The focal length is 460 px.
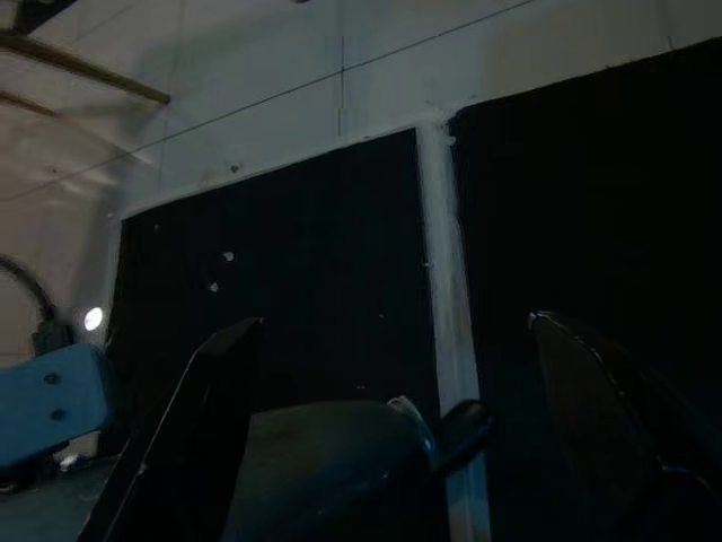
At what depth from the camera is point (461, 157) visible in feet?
2.626

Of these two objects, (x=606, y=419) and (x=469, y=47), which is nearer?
(x=606, y=419)

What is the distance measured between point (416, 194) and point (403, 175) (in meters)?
0.054

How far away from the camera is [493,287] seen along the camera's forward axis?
2.332 feet

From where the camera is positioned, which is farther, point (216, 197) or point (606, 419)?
point (216, 197)

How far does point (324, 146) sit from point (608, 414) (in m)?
0.939

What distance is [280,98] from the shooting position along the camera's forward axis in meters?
1.086

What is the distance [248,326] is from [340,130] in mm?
908

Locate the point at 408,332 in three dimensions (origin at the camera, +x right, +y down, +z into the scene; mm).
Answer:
(77, 107, 743)

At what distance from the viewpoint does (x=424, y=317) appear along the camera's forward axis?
0.742m

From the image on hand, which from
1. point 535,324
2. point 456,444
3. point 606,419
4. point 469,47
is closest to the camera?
point 606,419

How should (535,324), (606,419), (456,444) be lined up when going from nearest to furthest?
(606,419) → (535,324) → (456,444)

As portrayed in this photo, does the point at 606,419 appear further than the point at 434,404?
No

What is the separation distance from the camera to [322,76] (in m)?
1.048

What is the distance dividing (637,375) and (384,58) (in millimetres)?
1010

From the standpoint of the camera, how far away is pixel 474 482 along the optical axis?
64.1 centimetres

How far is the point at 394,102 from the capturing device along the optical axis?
36.14 inches

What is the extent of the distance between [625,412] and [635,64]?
82.1 cm

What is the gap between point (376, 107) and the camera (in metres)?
0.935

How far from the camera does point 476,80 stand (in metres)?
0.845

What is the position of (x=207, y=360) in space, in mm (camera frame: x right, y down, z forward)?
(-28, 17, 84)

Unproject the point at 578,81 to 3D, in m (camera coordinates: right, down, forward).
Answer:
(0.355, -0.301, 0.749)

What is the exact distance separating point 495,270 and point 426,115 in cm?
33.8
